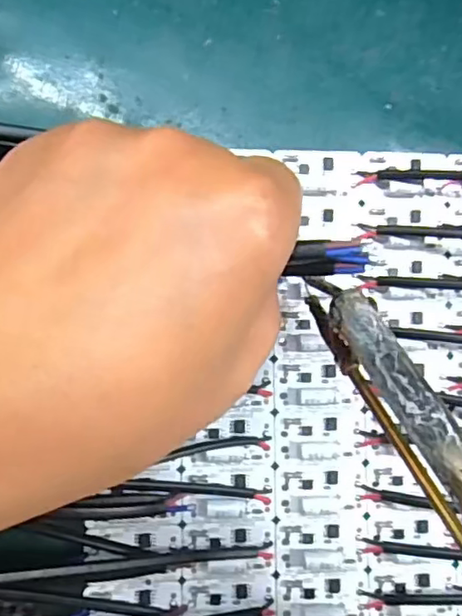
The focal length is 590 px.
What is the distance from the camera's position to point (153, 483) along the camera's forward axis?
0.217m

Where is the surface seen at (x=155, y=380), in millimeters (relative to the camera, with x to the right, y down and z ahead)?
(-16, 15, 125)

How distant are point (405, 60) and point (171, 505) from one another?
19.5 centimetres

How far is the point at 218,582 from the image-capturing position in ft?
0.724

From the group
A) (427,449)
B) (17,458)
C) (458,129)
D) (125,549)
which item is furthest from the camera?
(458,129)

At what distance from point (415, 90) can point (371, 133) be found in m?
0.027

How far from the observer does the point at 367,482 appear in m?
0.228

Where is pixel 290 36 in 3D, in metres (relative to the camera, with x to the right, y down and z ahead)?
(0.023, -0.107, 0.227)

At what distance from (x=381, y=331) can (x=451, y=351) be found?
2.75 inches

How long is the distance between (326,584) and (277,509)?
0.034m

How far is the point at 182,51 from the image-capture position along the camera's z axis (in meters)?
0.220

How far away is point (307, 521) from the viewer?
22.5cm

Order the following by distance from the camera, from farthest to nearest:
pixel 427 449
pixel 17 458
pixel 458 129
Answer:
pixel 458 129 → pixel 427 449 → pixel 17 458

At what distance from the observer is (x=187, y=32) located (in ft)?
0.723

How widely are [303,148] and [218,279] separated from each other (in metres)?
0.118

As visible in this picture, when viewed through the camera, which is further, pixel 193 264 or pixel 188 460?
pixel 188 460

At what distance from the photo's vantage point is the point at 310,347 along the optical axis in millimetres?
220

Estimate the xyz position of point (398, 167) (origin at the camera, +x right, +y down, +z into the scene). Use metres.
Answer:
(0.065, -0.055, 0.228)

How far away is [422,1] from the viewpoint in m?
0.235

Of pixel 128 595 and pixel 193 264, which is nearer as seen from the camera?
pixel 193 264

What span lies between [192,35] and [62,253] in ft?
0.445

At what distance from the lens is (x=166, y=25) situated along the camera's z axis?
219 millimetres

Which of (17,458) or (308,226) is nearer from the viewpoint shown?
(17,458)
